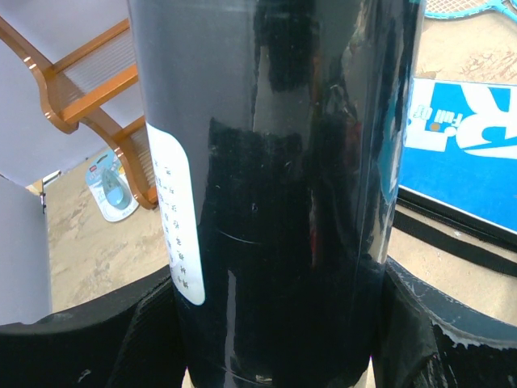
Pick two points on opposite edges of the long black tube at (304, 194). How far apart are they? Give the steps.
Physical size ≈ 5.7 cm
Edges: (158, 194), (396, 194)
Apparent size = 396 − 158 = 238 px
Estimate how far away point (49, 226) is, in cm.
55.0
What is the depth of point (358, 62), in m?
0.064
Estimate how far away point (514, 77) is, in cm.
44.1
